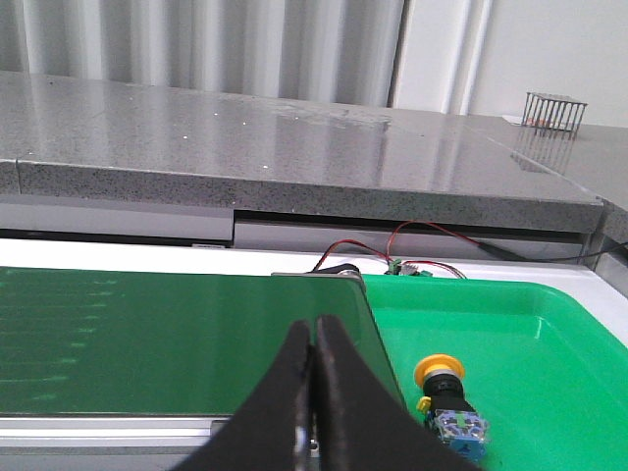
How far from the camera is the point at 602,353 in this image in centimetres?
40.4

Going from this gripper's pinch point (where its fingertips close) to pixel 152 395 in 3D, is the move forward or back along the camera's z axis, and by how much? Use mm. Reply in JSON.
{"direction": "forward", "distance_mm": 153}

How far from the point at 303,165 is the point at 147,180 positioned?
0.574 feet

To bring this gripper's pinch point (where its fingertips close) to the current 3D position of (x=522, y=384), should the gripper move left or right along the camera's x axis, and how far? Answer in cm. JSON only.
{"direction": "right", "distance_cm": 16.5}

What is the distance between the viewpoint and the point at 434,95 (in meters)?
0.99

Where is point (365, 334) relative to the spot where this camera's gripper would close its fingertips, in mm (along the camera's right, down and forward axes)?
(33, 45, 220)

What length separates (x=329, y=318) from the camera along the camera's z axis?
0.11m

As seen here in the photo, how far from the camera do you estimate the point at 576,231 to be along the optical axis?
0.57m

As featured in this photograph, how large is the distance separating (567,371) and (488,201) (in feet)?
0.64

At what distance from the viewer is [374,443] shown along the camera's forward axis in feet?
0.22

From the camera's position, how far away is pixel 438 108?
1.00m

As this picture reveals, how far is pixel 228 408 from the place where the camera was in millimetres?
267

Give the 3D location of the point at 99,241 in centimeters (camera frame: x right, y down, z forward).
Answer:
(-24.3, 1.9, 53.9)

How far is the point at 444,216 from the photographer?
1.760ft

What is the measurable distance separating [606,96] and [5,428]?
1.14 meters

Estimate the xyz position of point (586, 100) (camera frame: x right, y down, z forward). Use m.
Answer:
(0.561, -0.260, 1.013)

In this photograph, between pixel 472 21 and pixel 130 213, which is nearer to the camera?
pixel 130 213

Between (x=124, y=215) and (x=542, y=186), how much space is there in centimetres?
48.7

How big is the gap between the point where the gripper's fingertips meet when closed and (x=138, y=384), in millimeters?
199

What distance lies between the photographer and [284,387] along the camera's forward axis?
0.269 ft

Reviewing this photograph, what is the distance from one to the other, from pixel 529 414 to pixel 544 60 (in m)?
0.84

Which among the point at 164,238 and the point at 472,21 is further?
the point at 472,21

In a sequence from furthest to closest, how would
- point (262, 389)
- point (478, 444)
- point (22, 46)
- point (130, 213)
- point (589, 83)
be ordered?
point (589, 83) → point (22, 46) → point (130, 213) → point (478, 444) → point (262, 389)

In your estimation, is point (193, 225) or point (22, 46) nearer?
point (193, 225)

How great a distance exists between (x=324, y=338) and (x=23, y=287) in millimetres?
331

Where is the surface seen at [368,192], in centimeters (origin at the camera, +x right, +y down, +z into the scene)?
(5.5, -3.5, 51.8)

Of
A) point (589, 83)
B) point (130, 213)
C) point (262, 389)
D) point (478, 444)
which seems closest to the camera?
point (262, 389)
